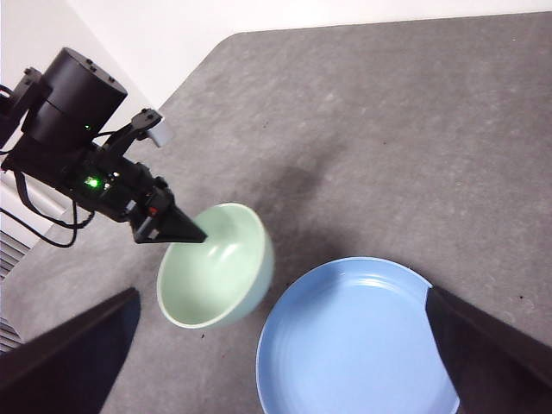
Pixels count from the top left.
[request] How far to the side of the end effector does the bowl at pixel (216, 266) lie?
[reply] I'd say 0.078 m left.
[request] How far is the bowl at pixel (216, 266) from where the picture was taken?
[reply] Roughly 0.449 m from the viewpoint.
